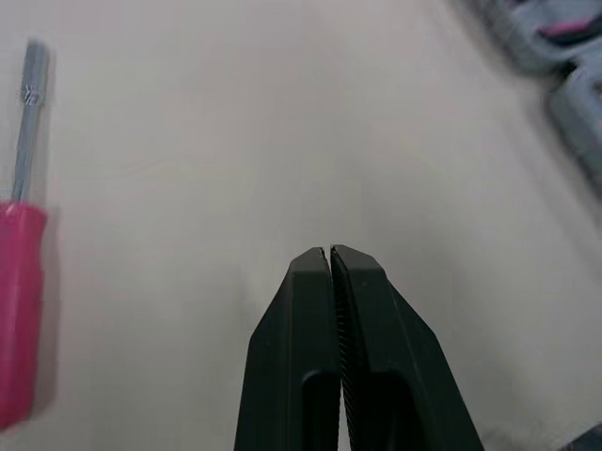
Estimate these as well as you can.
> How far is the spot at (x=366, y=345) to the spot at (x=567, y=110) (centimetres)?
approximately 20.4 cm
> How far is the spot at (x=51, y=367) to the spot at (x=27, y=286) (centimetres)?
approximately 3.6 cm
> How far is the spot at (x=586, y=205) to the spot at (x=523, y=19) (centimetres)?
approximately 11.3 cm
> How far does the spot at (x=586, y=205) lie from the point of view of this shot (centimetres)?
approximately 19.2 cm
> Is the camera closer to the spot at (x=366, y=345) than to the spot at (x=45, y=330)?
yep
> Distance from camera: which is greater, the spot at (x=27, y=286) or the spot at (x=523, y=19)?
the spot at (x=523, y=19)
